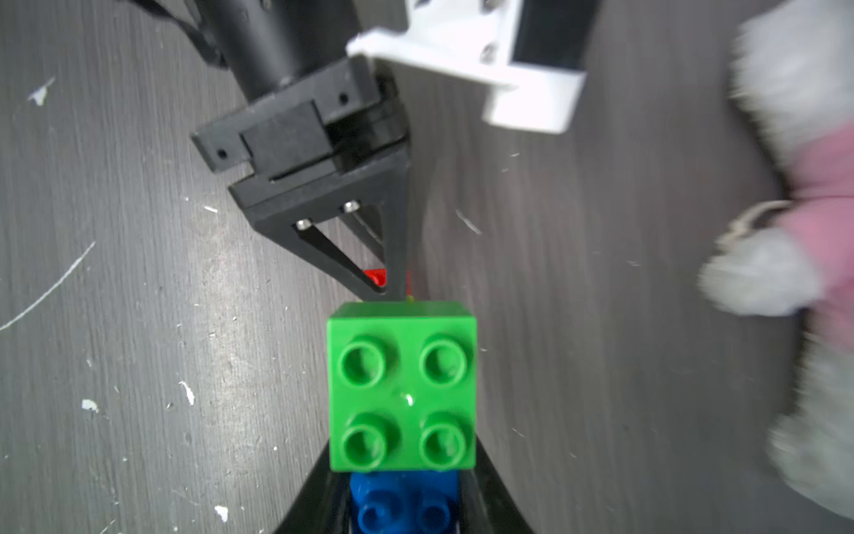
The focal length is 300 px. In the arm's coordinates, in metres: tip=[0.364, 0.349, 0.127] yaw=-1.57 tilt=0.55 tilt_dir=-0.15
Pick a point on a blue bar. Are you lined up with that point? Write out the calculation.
Blue bar: pixel (403, 503)
Going straight down, the gripper lands at: (416, 439)
Error right in the picture ≈ -0.005 m
Error up in the picture ≈ -0.008 m
Picture right, in the arm's axes = (cos(yaw), sin(yaw)) = (cos(-1.57), sin(-1.57)) = (0.001, -1.000)
Picture up, in the arm's axes = (-sin(yaw), cos(yaw)) = (1.000, 0.001)
Move = error right × picture right + error up × picture up = -0.005 × (0.001, -1.000) + (-0.008) × (1.000, 0.001) = (-0.008, 0.005) m
New position = tip + move = (0.364, 0.349) + (-0.008, 0.005) = (0.356, 0.354) m
Length of the move = √((-0.008)² + 0.005²) = 0.009 m
Lined up (within 0.02 m)? 0.009 < 0.02, so yes
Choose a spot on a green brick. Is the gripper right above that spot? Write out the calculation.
Green brick: pixel (400, 386)
Going straight down, the gripper lands at: (416, 439)
Error right in the picture ≈ -0.007 m
Error up in the picture ≈ 0.024 m
Picture right, in the arm's axes = (cos(yaw), sin(yaw)) = (cos(-1.57), sin(-1.57)) = (0.001, -1.000)
Picture up, in the arm's axes = (-sin(yaw), cos(yaw)) = (1.000, 0.001)
Move = error right × picture right + error up × picture up = -0.007 × (0.001, -1.000) + 0.024 × (1.000, 0.001) = (0.024, 0.007) m
New position = tip + move = (0.364, 0.349) + (0.024, 0.007) = (0.388, 0.356) m
Length of the move = √(0.024² + 0.007²) = 0.025 m
Lined up (within 0.02 m)? 0.025 ≥ 0.02, so no
